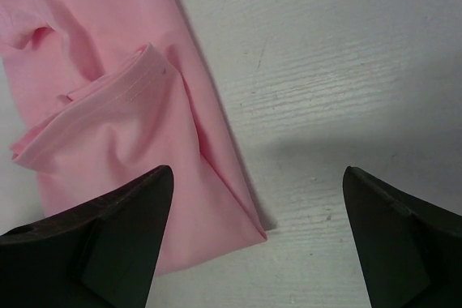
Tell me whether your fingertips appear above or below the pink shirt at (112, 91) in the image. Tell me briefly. In the image, the fingertips are below the pink shirt at (112, 91).
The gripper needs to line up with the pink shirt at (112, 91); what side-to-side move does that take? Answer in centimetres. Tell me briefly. Roughly 9cm left.
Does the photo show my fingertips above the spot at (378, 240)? Yes.
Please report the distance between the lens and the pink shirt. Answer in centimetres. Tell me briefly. Close to 20cm.
